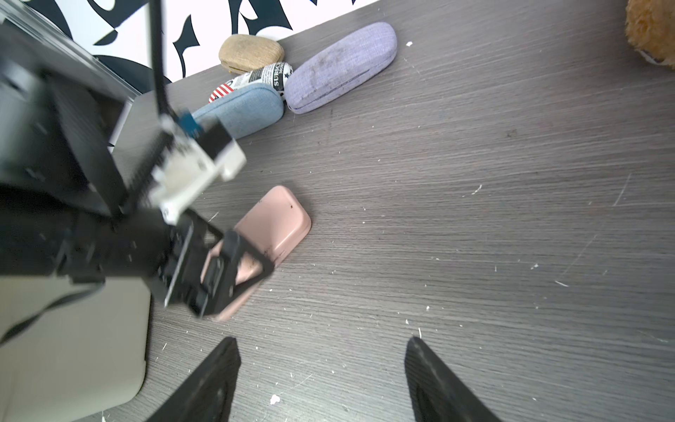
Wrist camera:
**Question:** In the wrist view, how should the gripper be shifted to sit in line with the blue case located at x=249, y=109, in m?
**Answer:** left: 0.110, up: 0.061

**Question:** What distance lies between the lilac case located at x=350, y=62 and the tips of the gripper, in m? Number only.
**Answer:** 0.303

**Question:** how far forward must the claw go to be level with the blue case located at x=249, y=109
Use m. Number only.
**Answer:** 0.299

